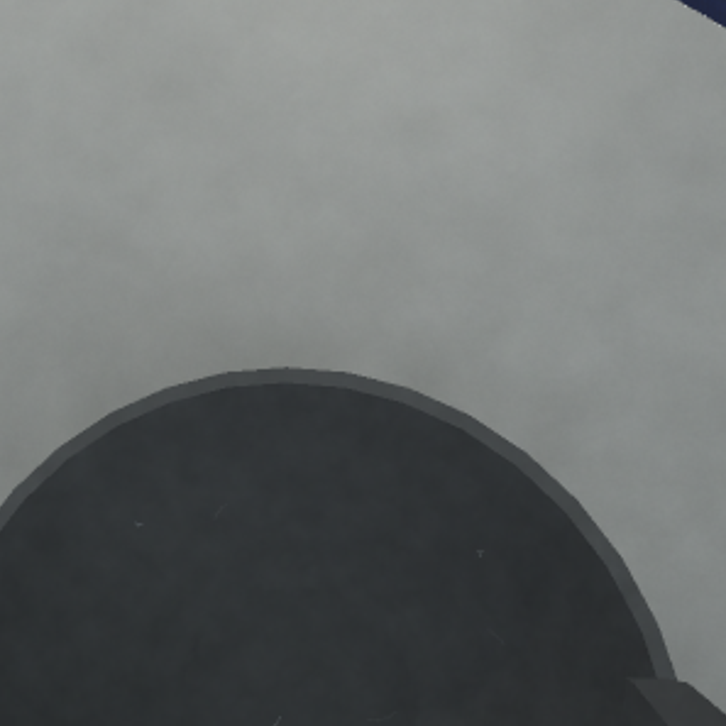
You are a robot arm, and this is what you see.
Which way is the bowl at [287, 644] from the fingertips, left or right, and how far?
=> Right by 0.8 cm
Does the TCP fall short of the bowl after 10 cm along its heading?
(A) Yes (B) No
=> (B)
